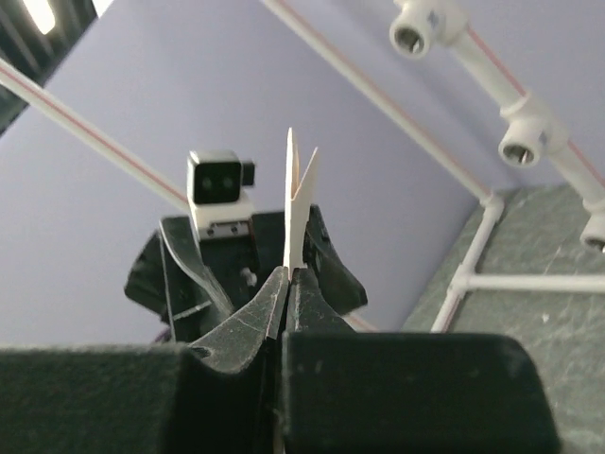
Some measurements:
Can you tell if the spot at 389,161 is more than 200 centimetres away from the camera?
nope
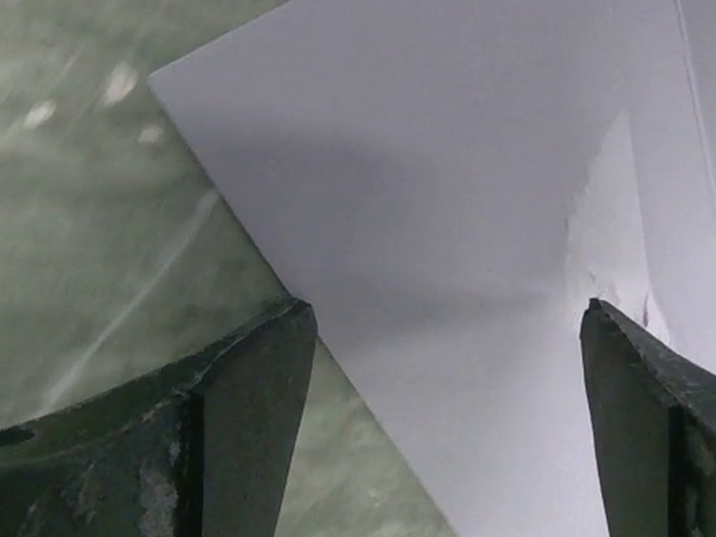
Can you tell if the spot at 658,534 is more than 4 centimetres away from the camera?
yep
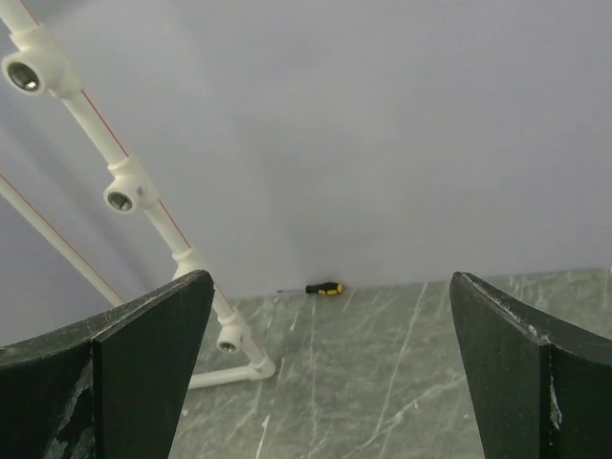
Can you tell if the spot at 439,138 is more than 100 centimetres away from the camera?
nope
